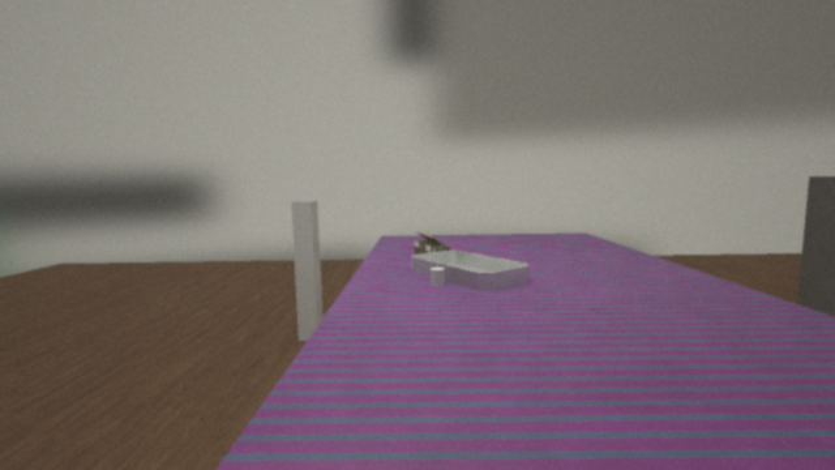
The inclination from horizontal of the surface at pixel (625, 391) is 0 deg.
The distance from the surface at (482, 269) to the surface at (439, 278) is 16.6 centimetres.
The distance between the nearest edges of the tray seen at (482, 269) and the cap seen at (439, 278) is 1.4 centimetres.
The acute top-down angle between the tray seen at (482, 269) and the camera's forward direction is 35 deg.
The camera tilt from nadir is 83 deg.
